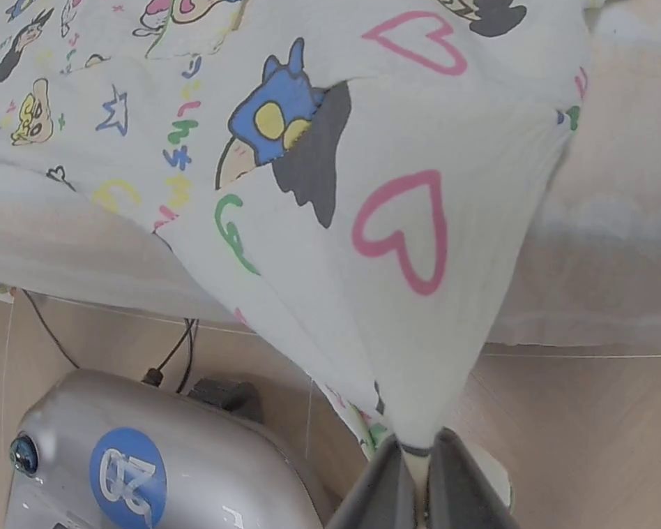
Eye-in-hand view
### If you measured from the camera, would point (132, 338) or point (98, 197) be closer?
point (98, 197)

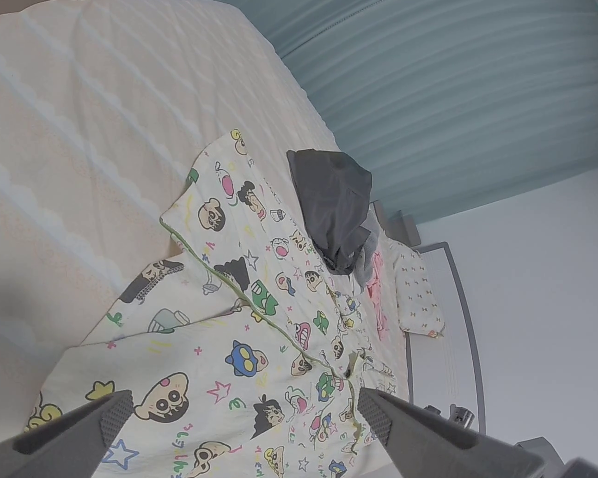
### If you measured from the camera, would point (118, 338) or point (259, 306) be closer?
point (118, 338)

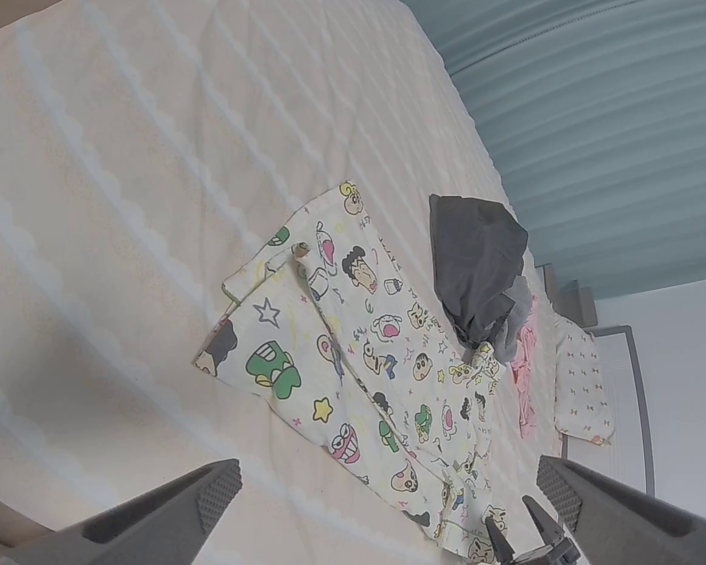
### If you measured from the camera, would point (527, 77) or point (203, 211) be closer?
point (203, 211)

